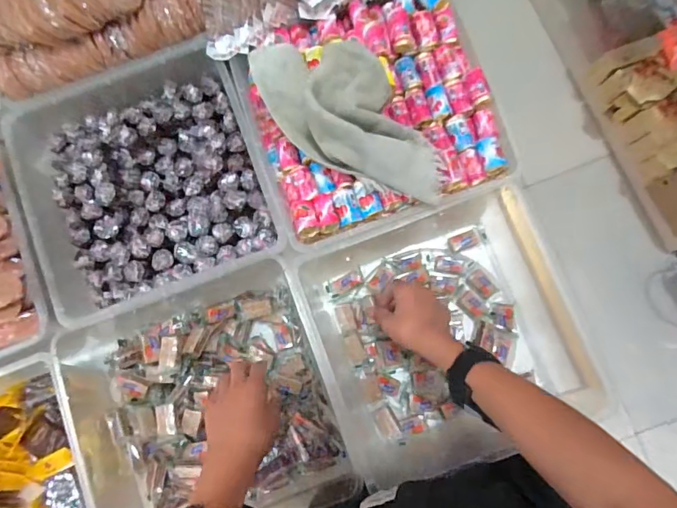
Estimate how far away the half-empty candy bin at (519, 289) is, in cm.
63.8
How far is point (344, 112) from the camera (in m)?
0.465
